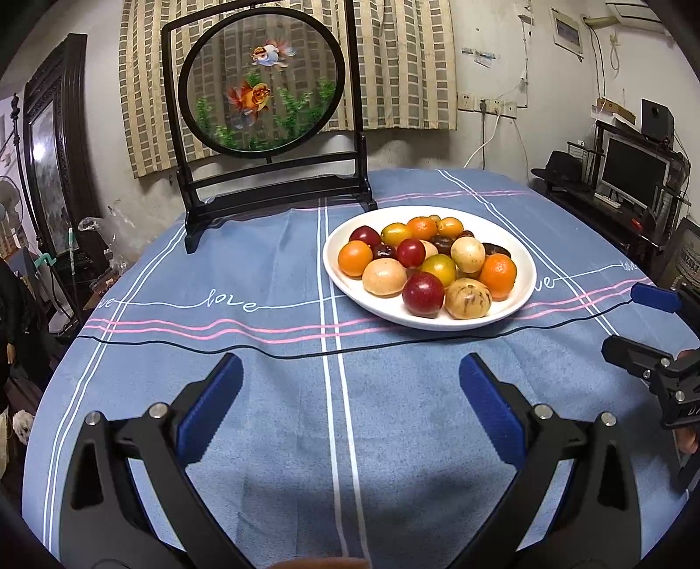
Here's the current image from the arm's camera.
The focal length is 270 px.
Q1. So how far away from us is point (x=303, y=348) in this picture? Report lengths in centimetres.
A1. ~23.7 centimetres

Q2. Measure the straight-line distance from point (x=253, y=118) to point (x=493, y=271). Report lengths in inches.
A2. ~17.4 inches

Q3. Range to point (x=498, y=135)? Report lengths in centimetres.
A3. ~100.9 centimetres

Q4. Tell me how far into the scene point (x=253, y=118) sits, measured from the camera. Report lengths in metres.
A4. ~0.391 metres

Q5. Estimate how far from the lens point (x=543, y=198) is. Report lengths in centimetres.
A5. ~48.7 centimetres

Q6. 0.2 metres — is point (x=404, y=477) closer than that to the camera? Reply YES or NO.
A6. YES

